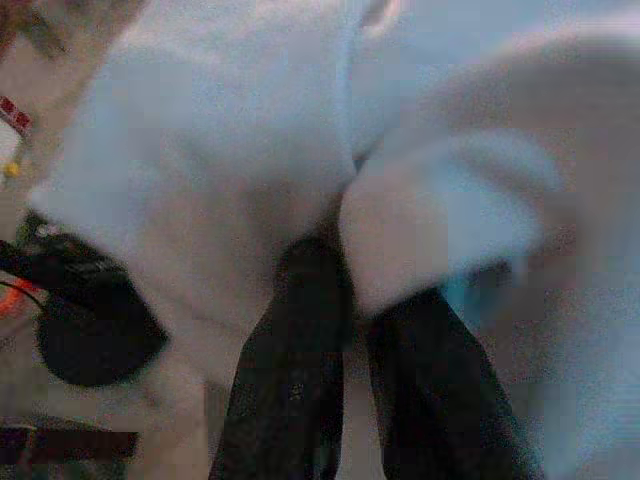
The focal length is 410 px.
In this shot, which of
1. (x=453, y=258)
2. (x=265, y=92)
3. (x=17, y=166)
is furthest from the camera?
(x=17, y=166)

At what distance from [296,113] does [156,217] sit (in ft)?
0.14

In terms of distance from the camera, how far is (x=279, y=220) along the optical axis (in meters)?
0.09

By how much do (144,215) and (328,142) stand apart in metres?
0.05

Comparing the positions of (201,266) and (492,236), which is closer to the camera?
(492,236)

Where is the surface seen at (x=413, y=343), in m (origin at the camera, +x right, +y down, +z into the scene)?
(0.014, 0.016, 0.061)

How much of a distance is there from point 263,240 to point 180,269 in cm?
2.3

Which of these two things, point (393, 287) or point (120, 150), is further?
point (120, 150)

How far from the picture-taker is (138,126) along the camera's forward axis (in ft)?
0.30

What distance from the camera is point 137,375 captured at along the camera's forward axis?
0.82m

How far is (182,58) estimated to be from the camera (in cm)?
9.2

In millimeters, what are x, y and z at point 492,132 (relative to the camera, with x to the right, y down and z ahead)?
(26, -17, 62)

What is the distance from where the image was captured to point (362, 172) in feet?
0.25

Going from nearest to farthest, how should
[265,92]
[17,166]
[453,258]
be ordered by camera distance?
[453,258] < [265,92] < [17,166]

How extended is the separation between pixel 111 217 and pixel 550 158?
0.09 metres

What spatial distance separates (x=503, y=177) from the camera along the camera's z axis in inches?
2.43

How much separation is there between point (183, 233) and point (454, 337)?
0.06m

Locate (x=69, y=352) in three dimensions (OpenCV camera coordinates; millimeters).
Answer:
(-541, 237, 834)

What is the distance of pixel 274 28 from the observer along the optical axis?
0.09 metres

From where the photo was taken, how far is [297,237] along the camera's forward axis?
87 millimetres

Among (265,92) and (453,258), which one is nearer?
(453,258)

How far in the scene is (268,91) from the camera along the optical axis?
0.08m
